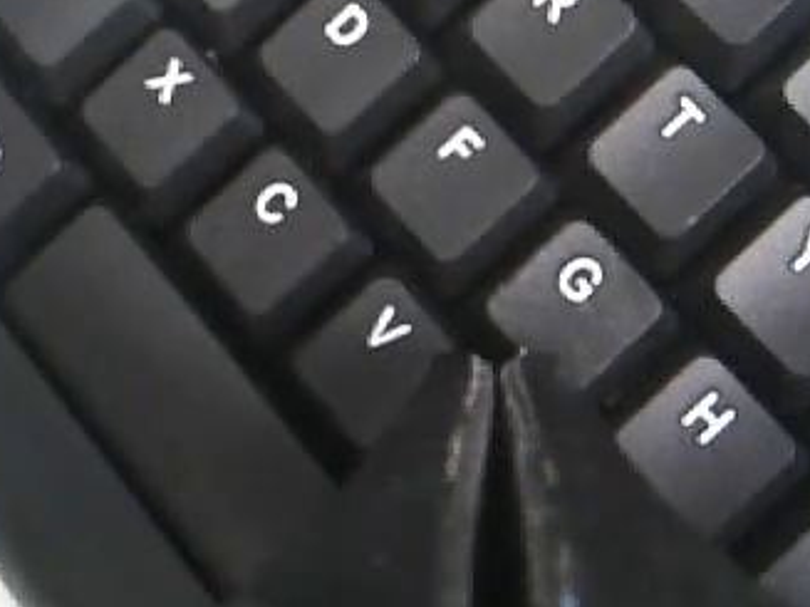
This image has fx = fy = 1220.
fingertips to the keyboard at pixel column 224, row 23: Left: 3.0 cm, up: 4.0 cm, forward: 3.4 cm.
